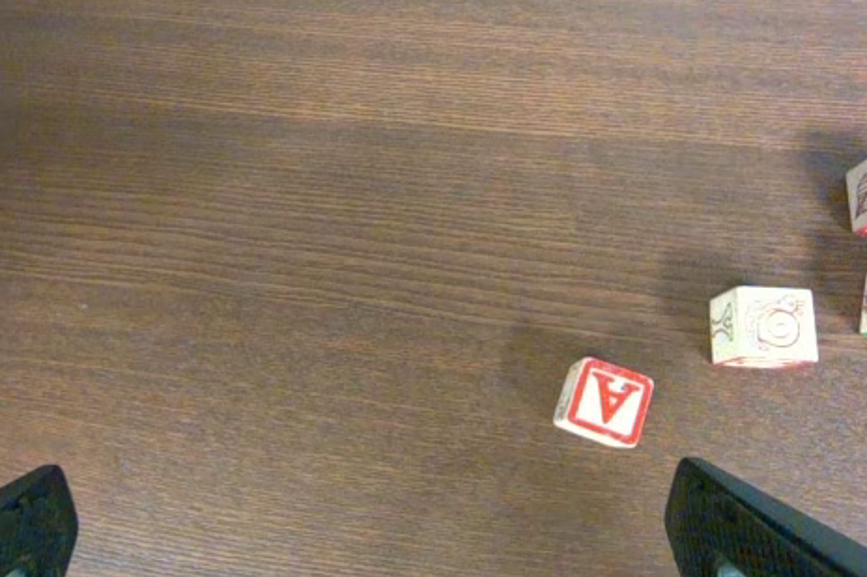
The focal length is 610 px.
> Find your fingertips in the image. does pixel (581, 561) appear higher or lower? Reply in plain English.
In the image, pixel (581, 561) appears lower than the fingertips.
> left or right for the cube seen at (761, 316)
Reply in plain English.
Right, no doubt.
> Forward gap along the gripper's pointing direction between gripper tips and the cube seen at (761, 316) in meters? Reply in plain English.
0.155 m from the fingertips.
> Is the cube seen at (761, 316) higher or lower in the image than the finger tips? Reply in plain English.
The cube seen at (761, 316) is higher in the image.
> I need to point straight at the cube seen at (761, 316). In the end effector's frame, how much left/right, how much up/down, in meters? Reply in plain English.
The gripper should go 0.166 m right and 0.054 m down.
